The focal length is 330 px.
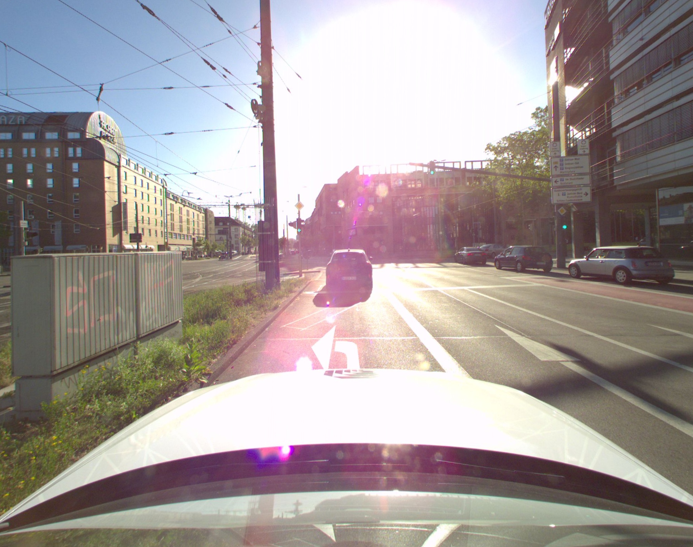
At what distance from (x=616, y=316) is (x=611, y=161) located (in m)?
20.2

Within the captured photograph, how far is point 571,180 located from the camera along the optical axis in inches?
773

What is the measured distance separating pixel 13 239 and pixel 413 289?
72108 mm

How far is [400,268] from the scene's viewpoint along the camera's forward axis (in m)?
22.9

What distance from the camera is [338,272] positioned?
11.5 metres

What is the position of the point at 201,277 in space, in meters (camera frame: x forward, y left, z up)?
(22.16, 9.79, -0.24)

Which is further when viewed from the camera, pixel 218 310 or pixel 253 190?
pixel 253 190

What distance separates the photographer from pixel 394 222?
74.0m

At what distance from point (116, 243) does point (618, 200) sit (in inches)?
2959

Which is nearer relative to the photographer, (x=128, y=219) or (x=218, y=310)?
(x=218, y=310)

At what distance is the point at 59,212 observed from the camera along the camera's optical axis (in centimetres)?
5833

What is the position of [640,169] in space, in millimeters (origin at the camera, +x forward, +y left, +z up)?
(16371, -14990, 5268)

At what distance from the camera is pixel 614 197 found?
22.0 m

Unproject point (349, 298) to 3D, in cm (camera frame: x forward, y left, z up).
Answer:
(984, -8, -70)

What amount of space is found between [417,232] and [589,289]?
226 feet

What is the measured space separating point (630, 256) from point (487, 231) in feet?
208

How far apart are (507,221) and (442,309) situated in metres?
73.7

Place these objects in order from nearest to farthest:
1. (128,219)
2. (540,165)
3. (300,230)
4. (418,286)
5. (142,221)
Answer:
(418,286)
(300,230)
(540,165)
(128,219)
(142,221)

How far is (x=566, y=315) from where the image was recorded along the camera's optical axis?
7.06m

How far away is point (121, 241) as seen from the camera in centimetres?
6511

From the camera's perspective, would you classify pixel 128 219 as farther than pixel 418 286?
Yes

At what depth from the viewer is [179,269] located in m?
5.23

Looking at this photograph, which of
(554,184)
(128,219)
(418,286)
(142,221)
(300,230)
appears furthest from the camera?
(142,221)
